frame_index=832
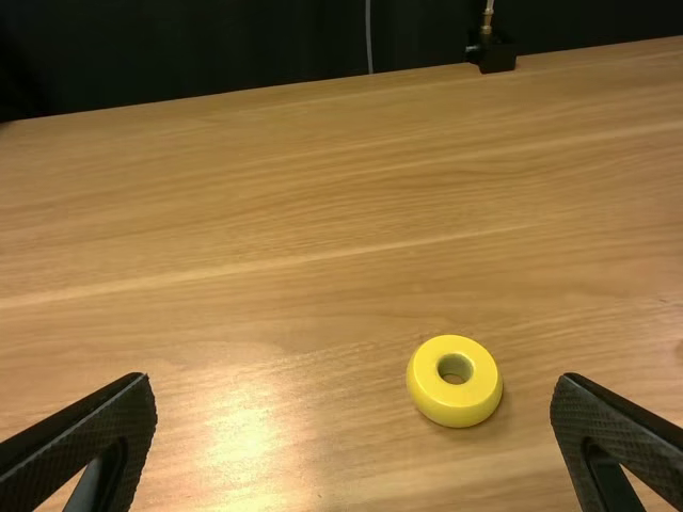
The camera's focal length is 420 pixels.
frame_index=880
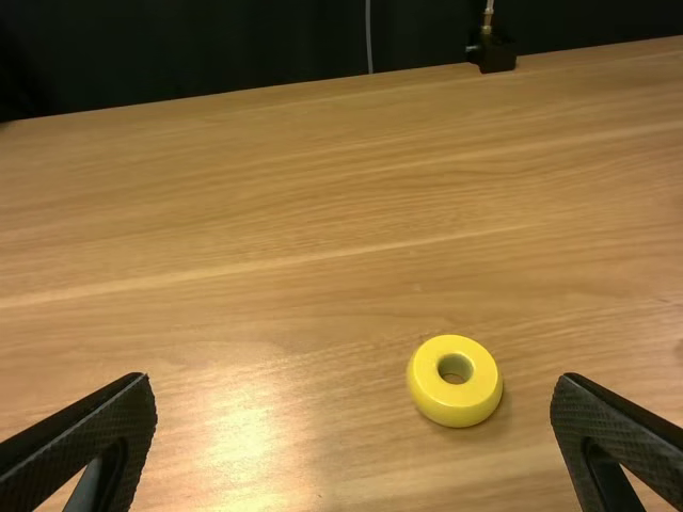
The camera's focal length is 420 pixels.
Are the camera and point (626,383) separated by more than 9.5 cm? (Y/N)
Y
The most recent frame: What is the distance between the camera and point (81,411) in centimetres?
About 7 cm
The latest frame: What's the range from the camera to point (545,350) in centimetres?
About 24 cm
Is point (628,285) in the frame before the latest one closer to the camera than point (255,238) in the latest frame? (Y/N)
Y
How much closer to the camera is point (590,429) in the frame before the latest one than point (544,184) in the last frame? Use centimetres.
29 cm
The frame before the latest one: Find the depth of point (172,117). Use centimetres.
About 52 cm
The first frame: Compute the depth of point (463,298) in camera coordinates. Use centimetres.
About 27 cm
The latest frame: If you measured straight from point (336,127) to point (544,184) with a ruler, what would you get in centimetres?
About 22 cm
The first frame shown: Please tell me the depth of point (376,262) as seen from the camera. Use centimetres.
About 30 cm
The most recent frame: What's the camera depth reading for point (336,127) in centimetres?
About 46 cm
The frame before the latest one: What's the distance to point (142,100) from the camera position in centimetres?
About 58 cm
